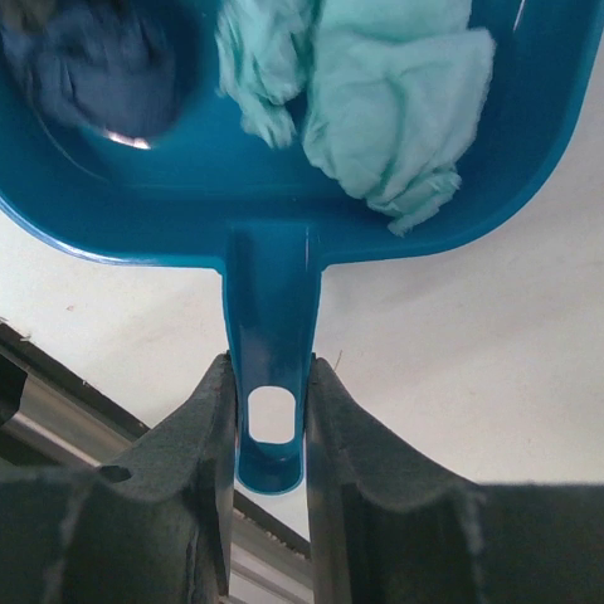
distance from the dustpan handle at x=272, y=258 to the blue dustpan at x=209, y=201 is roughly 2 centimetres
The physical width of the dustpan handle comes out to 2 centimetres.
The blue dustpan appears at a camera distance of 13 centimetres.
